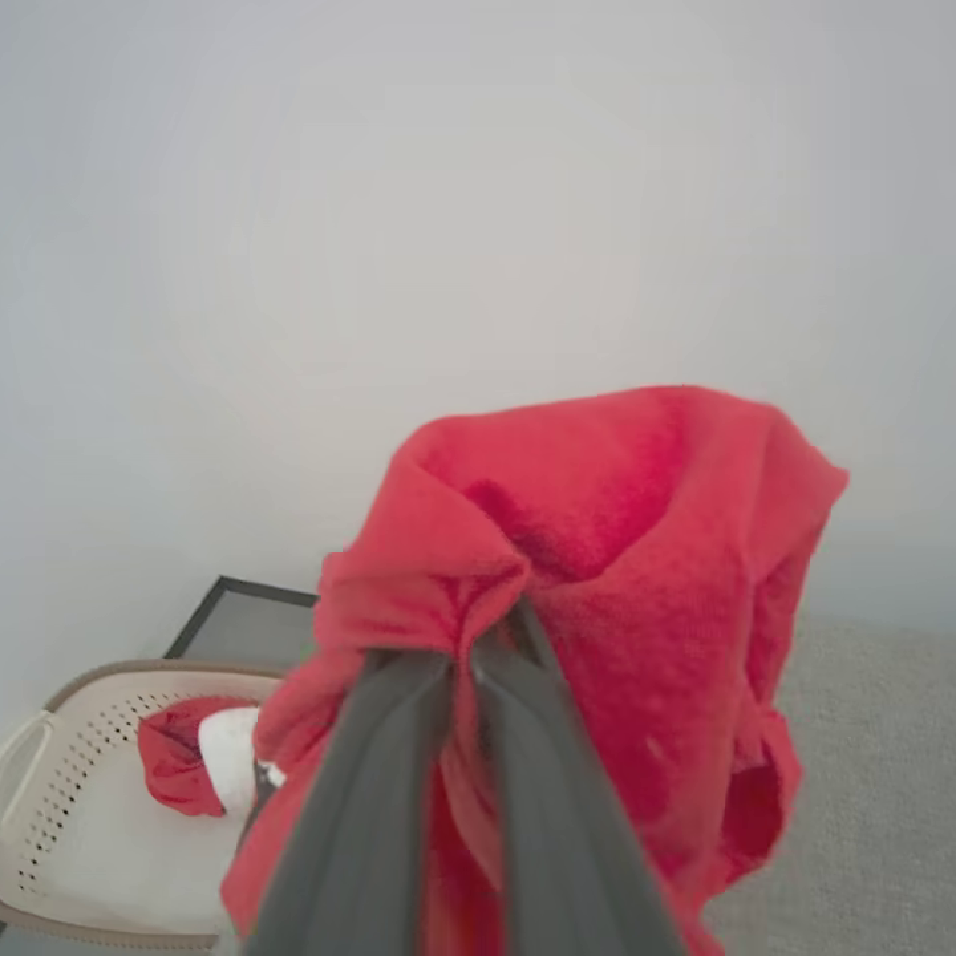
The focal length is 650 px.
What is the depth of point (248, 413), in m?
0.644
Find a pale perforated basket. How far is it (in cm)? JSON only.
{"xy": [94, 865], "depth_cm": 60.0}
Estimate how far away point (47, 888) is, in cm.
55.9
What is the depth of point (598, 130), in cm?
38.3
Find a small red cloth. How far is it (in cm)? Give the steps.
Pixel: (178, 778)
Endpoints: (171, 806), (201, 698)
Apparent size = sqrt((201 - 171)^2 + (806 - 698)^2) = 112 px
Real size ≈ 10.1 cm
Depth = focal length * real size / apparent size = 650 * 10.1 / 112 = 58.6 cm
